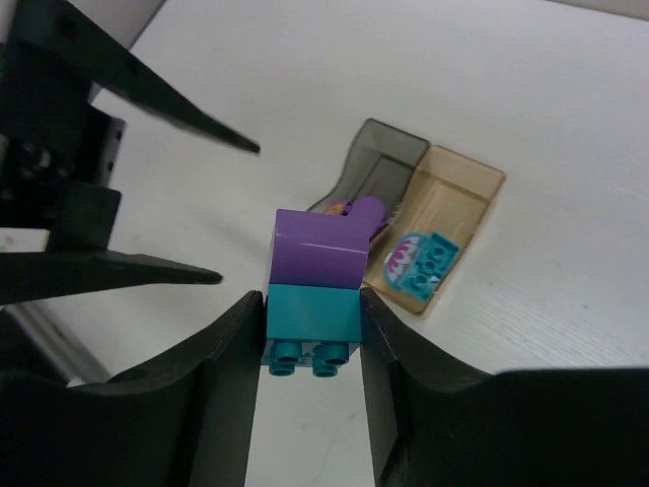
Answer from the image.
Input: Hey, which is nearer the camera, the point at (364, 298) or the point at (19, 364)?
Output: point at (364, 298)
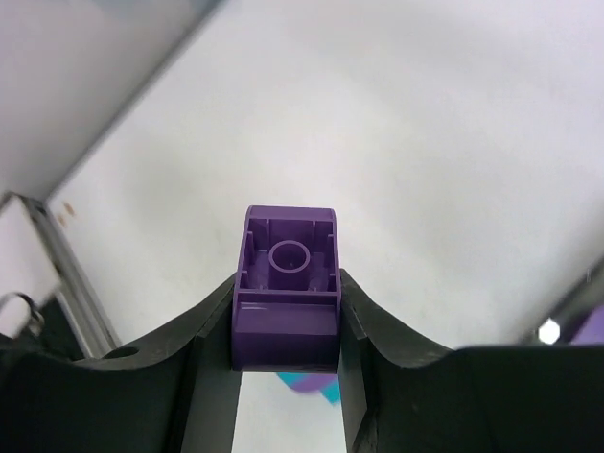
Input: Hey, which is nearer the camera, the point at (391, 55) or the point at (486, 235)?
Output: point at (486, 235)
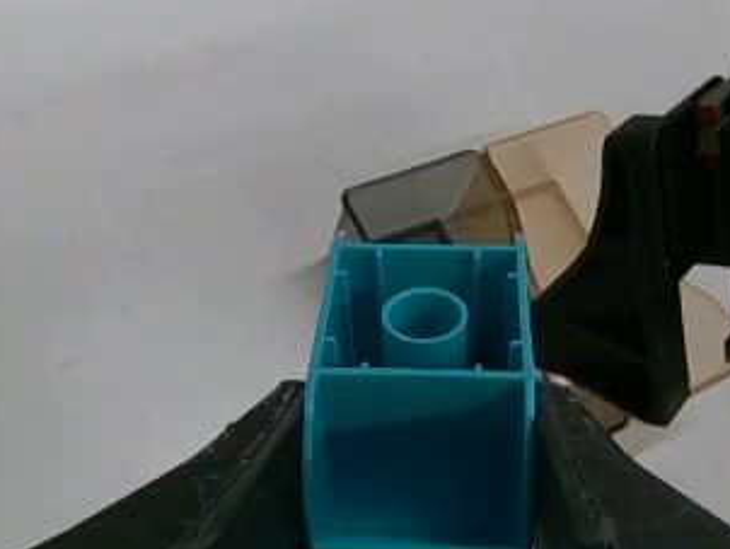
Input: Hey, which is nearer the camera, the point at (709, 6) or the point at (549, 143)?
Output: point at (549, 143)
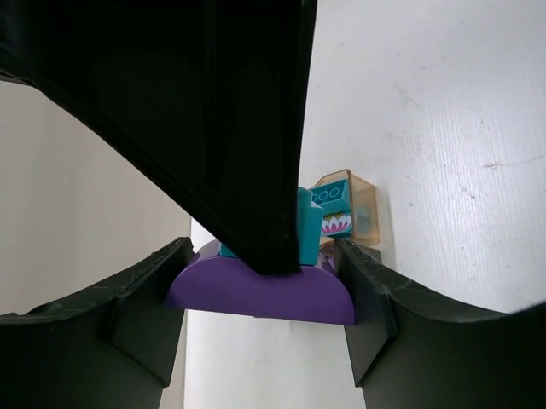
Input: Hey, which is nearer the camera, the point at (310, 315) or the point at (2, 218)?
Output: point at (310, 315)
